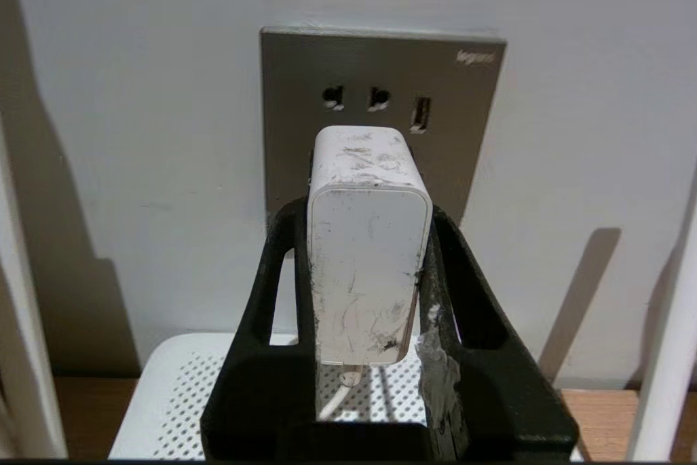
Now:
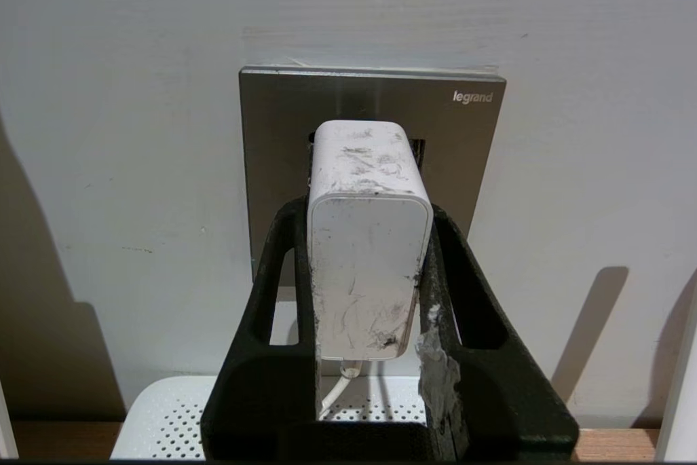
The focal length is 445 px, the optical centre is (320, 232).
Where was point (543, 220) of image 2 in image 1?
[539, 182]
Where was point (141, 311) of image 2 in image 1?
[158, 267]
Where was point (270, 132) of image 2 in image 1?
[286, 89]
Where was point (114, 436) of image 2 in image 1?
[129, 391]
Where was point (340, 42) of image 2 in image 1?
[353, 5]
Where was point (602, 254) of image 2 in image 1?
[595, 216]
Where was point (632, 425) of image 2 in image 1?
[623, 387]
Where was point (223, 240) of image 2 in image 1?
[238, 197]
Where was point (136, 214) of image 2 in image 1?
[157, 170]
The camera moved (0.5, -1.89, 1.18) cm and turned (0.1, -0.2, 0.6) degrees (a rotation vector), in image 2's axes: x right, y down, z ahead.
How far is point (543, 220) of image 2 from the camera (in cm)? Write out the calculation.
In image 1: (539, 182)
Lens distortion: small
With the camera's turn undone = (539, 182) rotated by (-0.1, 0.2, -0.6) degrees = (540, 180)
Disparity in y = 180 - 220 = -40 px
Pixels from centre = 180 - 232 = -52 px
Depth = (focal length * move down - pixels from centre * move ahead) / disparity = (445 * (-1.89) - (-52) * 1.18) / (-40) = (-841.05 - (-61.36)) / (-40) = -779.69 / (-40) = 19.5 cm
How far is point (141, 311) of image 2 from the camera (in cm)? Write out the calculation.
In image 1: (158, 267)
Lens distortion: small
With the camera's turn undone = (158, 267) rotated by (-0.1, 0.2, -0.6) degrees = (160, 269)
Disparity in y = 269 - 311 = -42 px
Pixels from centre = 269 - 232 = 37 px
Depth = (focal length * move down - pixels from centre * move ahead) / disparity = (445 * (-1.89) - 37 * 1.18) / (-42) = (-841.05 - 43.66) / (-42) = -884.71 / (-42) = 21.1 cm
